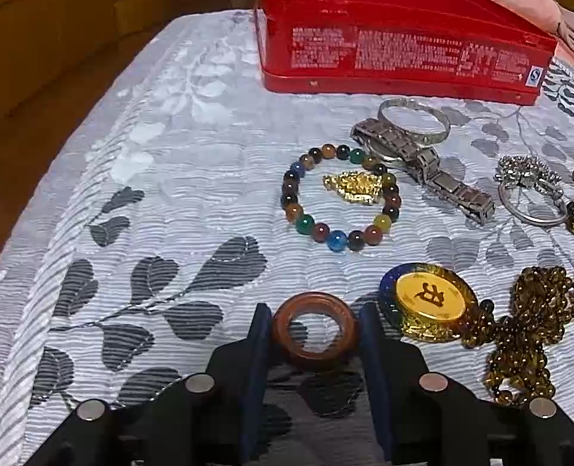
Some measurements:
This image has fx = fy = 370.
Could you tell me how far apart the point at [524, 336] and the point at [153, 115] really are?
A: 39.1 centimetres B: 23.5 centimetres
B
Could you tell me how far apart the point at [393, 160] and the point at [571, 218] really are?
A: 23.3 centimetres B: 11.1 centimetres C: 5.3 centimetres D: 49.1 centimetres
B
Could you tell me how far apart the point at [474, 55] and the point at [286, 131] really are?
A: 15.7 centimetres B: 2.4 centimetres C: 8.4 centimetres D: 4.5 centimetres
A
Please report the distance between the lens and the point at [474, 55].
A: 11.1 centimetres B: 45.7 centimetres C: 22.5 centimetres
C
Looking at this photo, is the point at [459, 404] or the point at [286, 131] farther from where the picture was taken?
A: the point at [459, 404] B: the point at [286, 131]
B
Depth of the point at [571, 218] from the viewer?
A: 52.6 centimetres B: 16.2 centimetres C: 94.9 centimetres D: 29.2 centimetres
B
